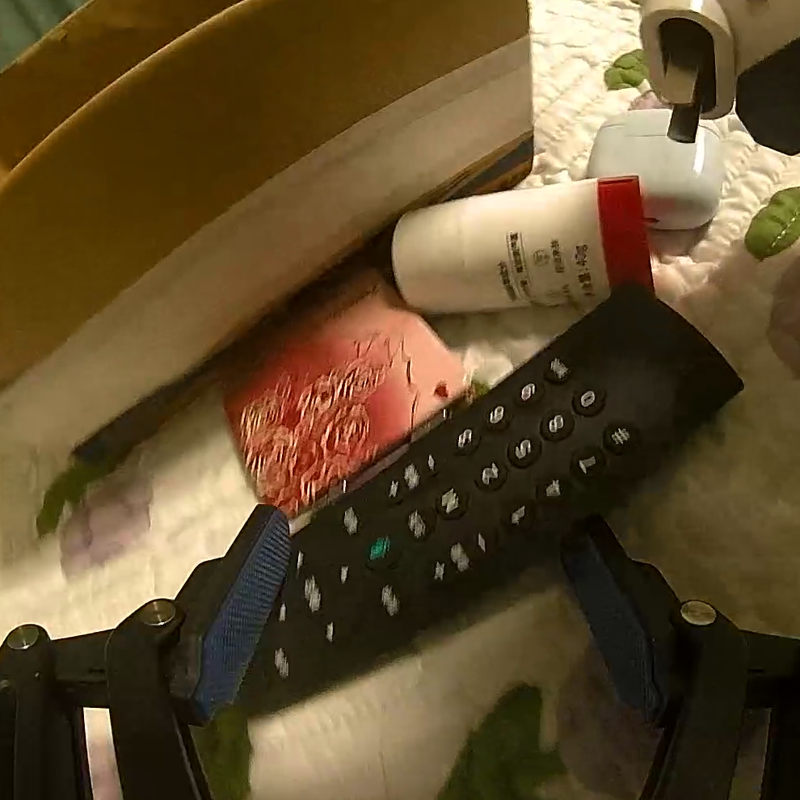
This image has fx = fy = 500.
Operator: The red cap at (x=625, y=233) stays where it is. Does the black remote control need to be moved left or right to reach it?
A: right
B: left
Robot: A
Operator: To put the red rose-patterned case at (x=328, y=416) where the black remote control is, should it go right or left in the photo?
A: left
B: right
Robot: B
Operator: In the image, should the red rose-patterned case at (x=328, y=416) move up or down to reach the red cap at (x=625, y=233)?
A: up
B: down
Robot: A
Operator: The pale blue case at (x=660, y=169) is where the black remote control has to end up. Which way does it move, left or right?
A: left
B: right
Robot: B
